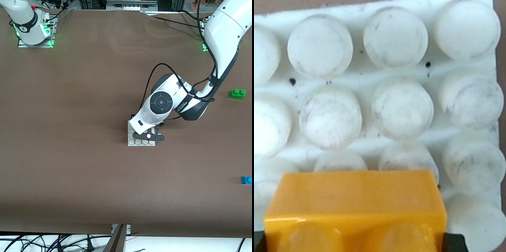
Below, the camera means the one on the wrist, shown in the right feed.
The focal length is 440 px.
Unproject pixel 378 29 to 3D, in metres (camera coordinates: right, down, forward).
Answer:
(0.000, -0.041, 0.181)

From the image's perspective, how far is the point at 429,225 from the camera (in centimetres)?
15.1

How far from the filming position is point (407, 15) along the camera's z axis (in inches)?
7.14

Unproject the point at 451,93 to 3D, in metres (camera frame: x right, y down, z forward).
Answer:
(0.032, -0.015, 0.195)

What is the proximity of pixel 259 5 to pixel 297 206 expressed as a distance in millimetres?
94

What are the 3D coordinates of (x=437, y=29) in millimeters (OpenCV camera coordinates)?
(25, -43, 188)

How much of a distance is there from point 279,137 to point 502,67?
11.2 cm

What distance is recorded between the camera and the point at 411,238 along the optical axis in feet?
0.47

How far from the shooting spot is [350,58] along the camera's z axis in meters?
0.18

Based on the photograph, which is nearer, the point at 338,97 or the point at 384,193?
the point at 384,193

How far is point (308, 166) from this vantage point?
0.681ft

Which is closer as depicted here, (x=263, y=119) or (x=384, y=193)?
(x=384, y=193)

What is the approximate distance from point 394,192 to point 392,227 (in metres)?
0.02

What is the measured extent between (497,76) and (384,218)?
103 mm

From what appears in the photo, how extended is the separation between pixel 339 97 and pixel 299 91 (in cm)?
2.1

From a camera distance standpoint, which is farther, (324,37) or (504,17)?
(504,17)

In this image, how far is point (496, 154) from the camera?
20.6cm

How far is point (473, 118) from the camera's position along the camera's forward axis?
0.20m

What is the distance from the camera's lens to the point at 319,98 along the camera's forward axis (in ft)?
0.62

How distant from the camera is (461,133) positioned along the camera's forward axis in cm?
21.2
